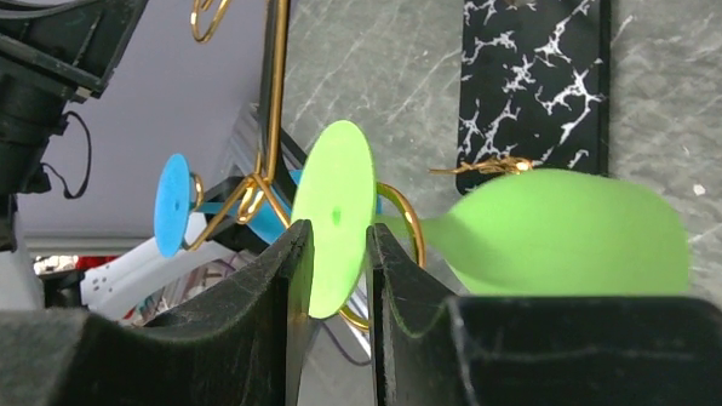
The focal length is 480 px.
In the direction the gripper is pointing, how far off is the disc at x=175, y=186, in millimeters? 125 millimeters
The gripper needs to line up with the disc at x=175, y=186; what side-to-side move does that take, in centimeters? 12.8 centimeters to the left
